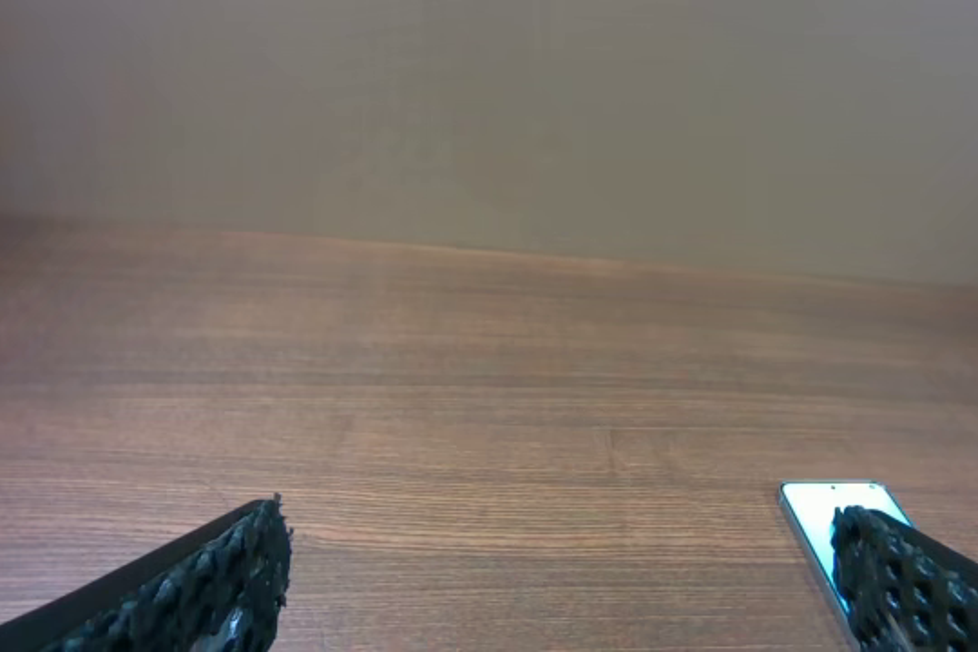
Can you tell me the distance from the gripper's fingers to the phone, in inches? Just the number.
11.6
